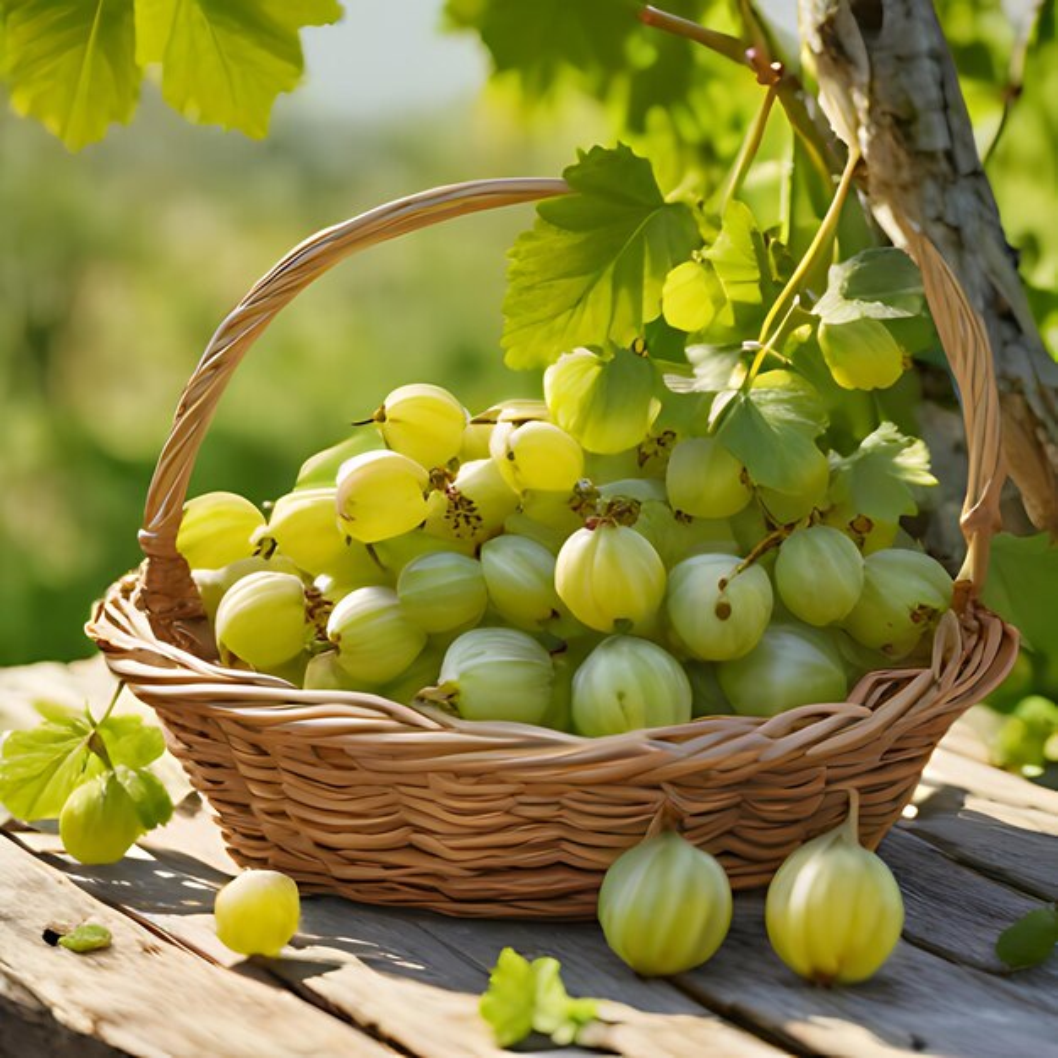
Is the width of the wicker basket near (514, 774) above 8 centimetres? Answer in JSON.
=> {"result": true}
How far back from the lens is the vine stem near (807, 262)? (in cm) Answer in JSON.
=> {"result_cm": 48.6}
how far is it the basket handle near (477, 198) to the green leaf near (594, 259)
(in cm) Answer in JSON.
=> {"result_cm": 3.4}
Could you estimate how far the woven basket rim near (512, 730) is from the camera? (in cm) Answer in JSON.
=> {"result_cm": 41.0}
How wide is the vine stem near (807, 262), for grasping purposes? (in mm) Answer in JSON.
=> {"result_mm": 3}
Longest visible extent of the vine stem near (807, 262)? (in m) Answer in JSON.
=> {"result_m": 0.057}
